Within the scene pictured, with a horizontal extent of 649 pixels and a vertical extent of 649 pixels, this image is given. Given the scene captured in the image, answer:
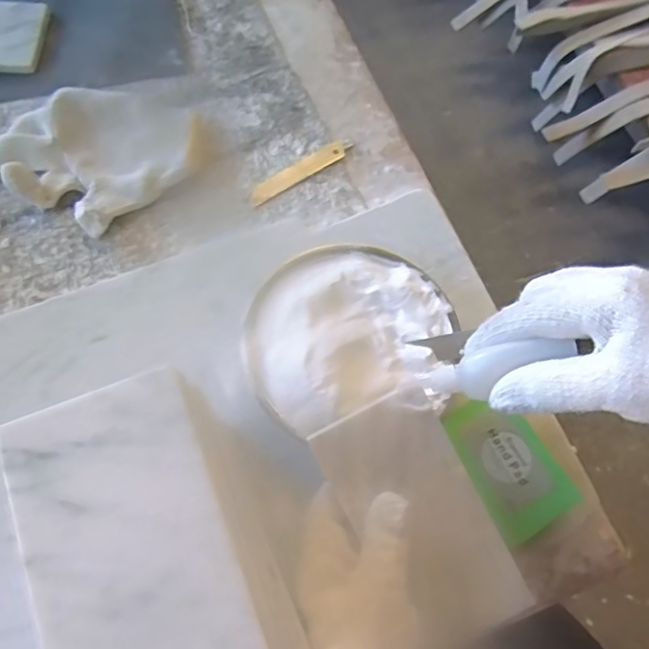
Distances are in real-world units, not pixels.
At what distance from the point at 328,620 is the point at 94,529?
0.15 meters

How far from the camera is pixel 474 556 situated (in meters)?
0.35

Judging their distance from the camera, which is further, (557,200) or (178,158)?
(557,200)

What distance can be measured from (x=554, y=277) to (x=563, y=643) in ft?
1.07

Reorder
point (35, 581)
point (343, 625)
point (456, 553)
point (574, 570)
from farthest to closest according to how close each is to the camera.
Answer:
point (574, 570) > point (456, 553) > point (343, 625) > point (35, 581)

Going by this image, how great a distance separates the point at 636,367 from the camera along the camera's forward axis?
0.29m

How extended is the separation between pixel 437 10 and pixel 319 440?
1659 mm

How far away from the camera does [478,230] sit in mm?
1419

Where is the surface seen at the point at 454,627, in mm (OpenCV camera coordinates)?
(78, 182, 349)

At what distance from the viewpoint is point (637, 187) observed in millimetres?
1428

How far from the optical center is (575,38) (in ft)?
4.75

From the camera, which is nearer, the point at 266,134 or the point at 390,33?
the point at 266,134

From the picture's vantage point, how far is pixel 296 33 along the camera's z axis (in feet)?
1.86

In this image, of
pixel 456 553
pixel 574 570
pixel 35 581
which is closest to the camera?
pixel 35 581

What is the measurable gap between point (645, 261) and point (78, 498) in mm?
1603

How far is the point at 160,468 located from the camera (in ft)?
0.78

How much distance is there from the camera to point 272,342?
0.40 meters

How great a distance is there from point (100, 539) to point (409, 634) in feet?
0.58

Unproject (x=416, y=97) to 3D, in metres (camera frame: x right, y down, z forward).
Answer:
(0.219, -0.538, 1.383)

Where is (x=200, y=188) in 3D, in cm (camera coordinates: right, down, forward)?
(-10.6, -11.6, 49.6)

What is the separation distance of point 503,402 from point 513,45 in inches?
58.09

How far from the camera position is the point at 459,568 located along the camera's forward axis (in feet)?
1.16

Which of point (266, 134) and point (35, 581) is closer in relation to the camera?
point (35, 581)
